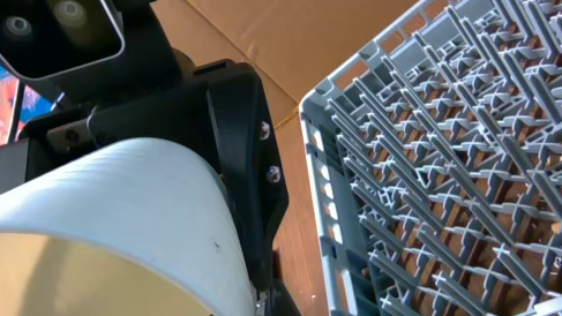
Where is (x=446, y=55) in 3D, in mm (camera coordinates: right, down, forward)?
(259, -161, 618)

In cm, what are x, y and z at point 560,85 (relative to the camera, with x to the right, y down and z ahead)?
(31.5, -8.1, 45.2)

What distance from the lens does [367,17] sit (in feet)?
2.528

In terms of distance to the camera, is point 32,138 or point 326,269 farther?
point 326,269

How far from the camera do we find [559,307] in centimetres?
25.1

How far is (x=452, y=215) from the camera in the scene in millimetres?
447

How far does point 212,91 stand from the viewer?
0.454ft

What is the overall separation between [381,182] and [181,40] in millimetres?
601

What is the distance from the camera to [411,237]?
475 millimetres

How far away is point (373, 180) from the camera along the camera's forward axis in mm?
546

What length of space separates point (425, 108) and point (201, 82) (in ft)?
1.560

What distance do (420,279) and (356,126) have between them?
279 millimetres

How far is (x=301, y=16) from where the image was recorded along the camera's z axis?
80.3 cm

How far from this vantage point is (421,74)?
2.046 feet

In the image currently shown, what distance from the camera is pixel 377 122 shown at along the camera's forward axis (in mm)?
585

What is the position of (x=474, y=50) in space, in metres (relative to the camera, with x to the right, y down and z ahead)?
(0.281, -0.156, 0.573)

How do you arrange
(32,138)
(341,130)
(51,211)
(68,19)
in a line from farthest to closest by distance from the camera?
(341,130), (32,138), (68,19), (51,211)

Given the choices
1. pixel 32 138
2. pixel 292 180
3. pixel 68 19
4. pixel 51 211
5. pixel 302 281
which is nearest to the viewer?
pixel 51 211

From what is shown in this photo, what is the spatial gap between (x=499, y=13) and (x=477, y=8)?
38 millimetres

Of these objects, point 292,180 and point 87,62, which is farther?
point 292,180

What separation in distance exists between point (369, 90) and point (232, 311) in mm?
599

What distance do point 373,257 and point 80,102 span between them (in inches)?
14.94

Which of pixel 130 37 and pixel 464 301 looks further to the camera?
pixel 464 301
